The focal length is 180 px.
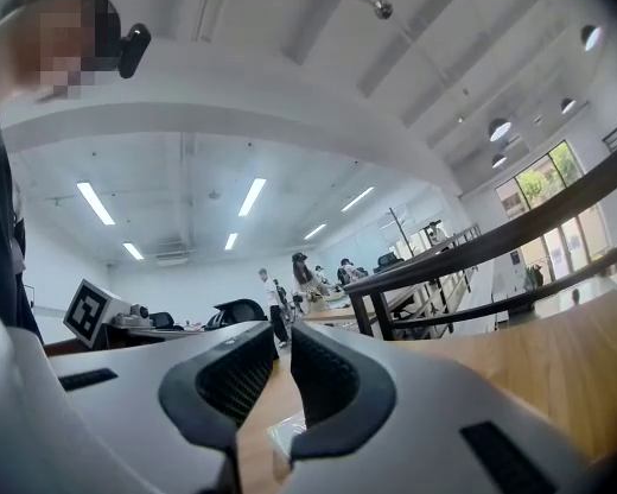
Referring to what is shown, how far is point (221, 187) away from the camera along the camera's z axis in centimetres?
341.8

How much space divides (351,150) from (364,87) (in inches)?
82.68

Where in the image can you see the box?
[291,432]

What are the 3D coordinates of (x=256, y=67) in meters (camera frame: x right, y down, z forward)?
(-0.455, -1.814, 1.269)

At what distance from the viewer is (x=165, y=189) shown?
2713mm

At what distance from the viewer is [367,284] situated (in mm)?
884

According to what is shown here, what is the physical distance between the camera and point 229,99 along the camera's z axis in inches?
35.14

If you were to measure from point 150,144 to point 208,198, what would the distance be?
1815mm

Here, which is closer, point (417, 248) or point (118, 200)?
point (118, 200)

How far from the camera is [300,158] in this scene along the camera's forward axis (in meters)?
3.626

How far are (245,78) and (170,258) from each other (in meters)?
5.468

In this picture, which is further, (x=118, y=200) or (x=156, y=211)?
(x=156, y=211)

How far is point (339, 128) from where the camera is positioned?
1494 mm

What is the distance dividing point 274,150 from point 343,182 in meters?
2.707

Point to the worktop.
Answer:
[567,348]

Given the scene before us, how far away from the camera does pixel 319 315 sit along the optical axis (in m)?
1.928

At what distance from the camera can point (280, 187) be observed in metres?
4.332

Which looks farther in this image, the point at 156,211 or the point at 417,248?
the point at 417,248

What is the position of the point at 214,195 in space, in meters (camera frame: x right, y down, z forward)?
(-1.597, -0.880, 2.723)
